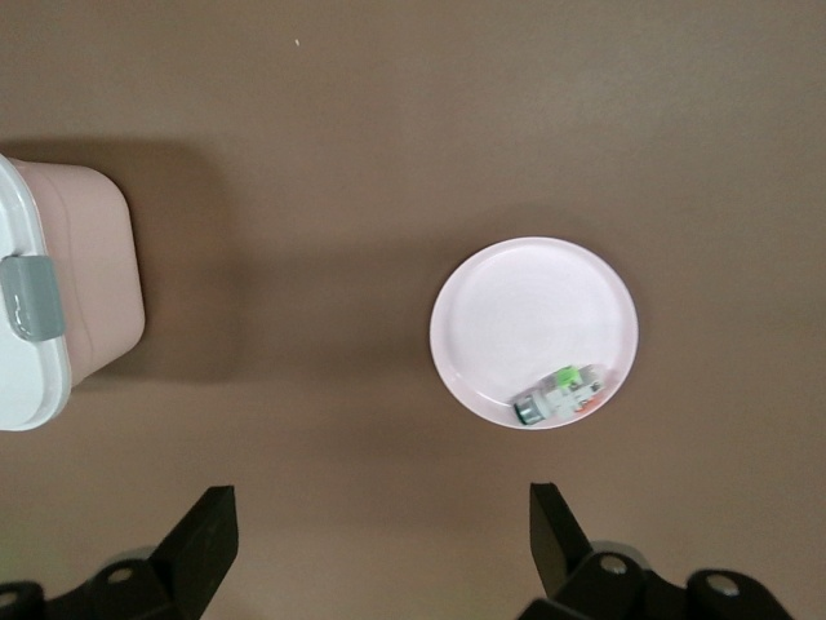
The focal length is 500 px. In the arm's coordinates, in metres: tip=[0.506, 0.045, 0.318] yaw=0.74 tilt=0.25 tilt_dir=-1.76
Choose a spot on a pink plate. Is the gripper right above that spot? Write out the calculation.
Pink plate: at (516, 310)
Going straight down, the gripper lands at: (467, 287)
Error right in the picture ≈ 0.046 m
Error up in the picture ≈ -0.021 m
Picture right, in the arm's axes = (cos(yaw), sin(yaw)) = (cos(0.74), sin(0.74)) = (0.738, 0.674)
Picture up, in the arm's axes = (-sin(yaw), cos(yaw)) = (-0.674, 0.738)
Move = error right · picture right + error up · picture up = 0.046 · (0.738, 0.674) + (-0.021) · (-0.674, 0.738) = (0.048, 0.016) m
New position = tip + move = (0.506, 0.045) + (0.048, 0.016) = (0.554, 0.061) m
Distance to move = √(0.048² + 0.016²) = 0.051 m
Lined up (within 0.02 m)? 0.051 ≥ 0.02, so no
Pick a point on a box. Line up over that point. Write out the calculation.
Box: at (53, 324)
Going straight down, the gripper lands at: (467, 287)
Error right in the picture ≈ -0.307 m
Error up in the picture ≈ -0.004 m
Picture right, in the arm's axes = (cos(yaw), sin(yaw)) = (cos(0.74), sin(0.74)) = (0.738, 0.674)
Picture up, in the arm's axes = (-sin(yaw), cos(yaw)) = (-0.674, 0.738)
Move = error right · picture right + error up · picture up = -0.307 · (0.738, 0.674) + (-0.004) · (-0.674, 0.738) = (-0.224, -0.210) m
New position = tip + move = (0.506, 0.045) + (-0.224, -0.210) = (0.282, -0.165) m
Distance to move = √((-0.224)² + (-0.210)²) = 0.307 m
Lined up already (within 0.02 m)? 0.307 ≥ 0.02, so no
